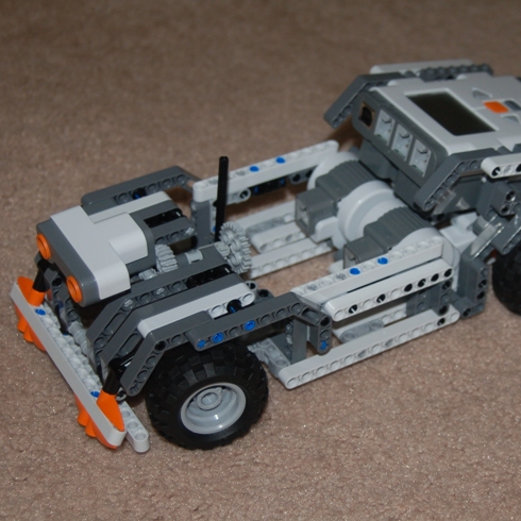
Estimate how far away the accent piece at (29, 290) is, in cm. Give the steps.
Edges: (17, 278), (42, 302)
Physical size ≈ 1.7 cm
Size in pixels = √((42 - 17)² + (302 - 278)²) = 35 px
Focal length ≈ 1330 px
Depth = focal length · physical size / size in pixels = 1330 · 1.7 / 35 = 64.6 cm
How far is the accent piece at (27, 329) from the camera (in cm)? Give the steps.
Edges: (14, 304), (45, 351)
Physical size ≈ 2.7 cm
Size in pixels = √((45 - 14)² + (351 - 304)²) = 56 px
Depth = focal length · physical size / size in pixels = 1330 · 2.7 / 56 = 64.1 cm
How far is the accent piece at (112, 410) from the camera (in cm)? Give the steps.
Edges: (102, 390), (116, 428)
Physical size ≈ 1.8 cm
Size in pixels = √((116 - 102)² + (428 - 390)²) = 40 px
Depth = focal length · physical size / size in pixels = 1330 · 1.8 / 40 = 59.9 cm
